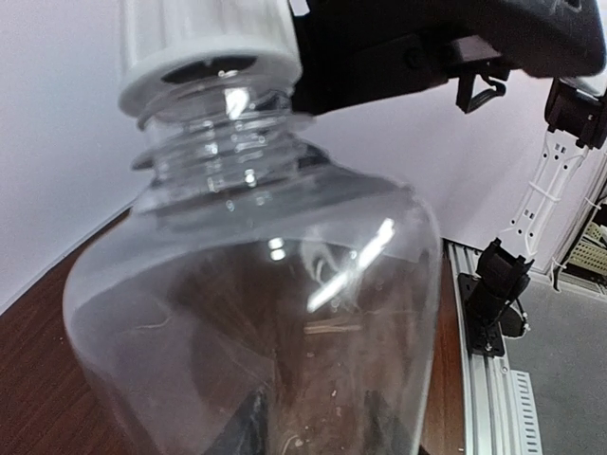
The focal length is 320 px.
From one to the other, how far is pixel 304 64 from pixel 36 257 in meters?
0.588

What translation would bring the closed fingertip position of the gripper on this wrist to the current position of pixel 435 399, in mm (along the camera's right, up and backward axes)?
(164, -163, -273)

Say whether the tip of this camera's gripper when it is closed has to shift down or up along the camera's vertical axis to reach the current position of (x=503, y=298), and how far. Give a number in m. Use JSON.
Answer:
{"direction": "down", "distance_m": 0.044}

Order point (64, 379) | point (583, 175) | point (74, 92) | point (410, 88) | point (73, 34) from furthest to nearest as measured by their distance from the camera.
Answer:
point (583, 175) → point (74, 92) → point (73, 34) → point (64, 379) → point (410, 88)

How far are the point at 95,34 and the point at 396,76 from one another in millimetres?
614

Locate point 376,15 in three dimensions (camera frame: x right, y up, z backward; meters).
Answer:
(0.023, 0.078, -0.093)

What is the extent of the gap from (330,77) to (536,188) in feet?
1.280

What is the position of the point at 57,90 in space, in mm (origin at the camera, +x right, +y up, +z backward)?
(-432, 249, -383)

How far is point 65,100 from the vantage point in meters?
0.409

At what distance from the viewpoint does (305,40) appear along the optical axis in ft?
0.382

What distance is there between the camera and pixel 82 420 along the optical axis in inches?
10.37

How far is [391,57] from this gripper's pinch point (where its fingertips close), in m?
0.118

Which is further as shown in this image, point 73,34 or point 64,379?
point 73,34

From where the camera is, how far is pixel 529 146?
0.540 meters

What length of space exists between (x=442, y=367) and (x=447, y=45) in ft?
1.437

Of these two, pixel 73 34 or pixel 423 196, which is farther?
pixel 423 196

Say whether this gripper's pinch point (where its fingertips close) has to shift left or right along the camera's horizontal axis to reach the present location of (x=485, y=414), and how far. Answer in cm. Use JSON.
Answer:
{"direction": "right", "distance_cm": 23.5}

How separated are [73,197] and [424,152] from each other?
70.2 centimetres

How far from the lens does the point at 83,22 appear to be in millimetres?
373

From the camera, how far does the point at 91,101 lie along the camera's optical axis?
1.534ft

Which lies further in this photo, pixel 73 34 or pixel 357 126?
pixel 357 126

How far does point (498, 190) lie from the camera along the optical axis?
60.9cm

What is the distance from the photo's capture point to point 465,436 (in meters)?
0.320

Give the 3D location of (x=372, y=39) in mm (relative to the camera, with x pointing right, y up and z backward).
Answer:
(22, 71, -98)

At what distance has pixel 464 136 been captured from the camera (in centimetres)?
56.8

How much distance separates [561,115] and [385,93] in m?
0.378

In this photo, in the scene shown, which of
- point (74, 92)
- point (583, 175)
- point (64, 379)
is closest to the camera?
point (64, 379)
